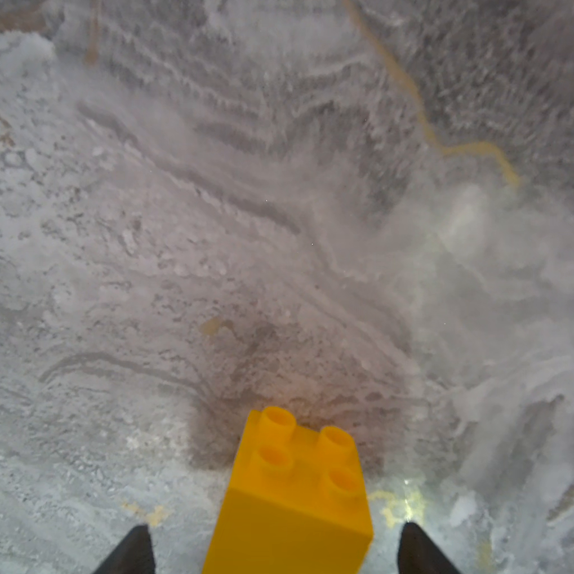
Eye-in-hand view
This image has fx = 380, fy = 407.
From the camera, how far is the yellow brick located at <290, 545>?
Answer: 8.0 centimetres
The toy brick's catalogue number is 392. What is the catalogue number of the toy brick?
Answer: The toy brick's catalogue number is 392.
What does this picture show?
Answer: A yellow toy brick sits on a grey, marble-patterned surface, with dark gripper tips at the bottom edge of the view.
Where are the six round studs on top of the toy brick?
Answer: The toy brick has four round studs on top, not six.
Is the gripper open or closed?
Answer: The gripper is open, with its two tips spread apart.
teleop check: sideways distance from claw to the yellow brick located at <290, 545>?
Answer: 0.5 centimetres right
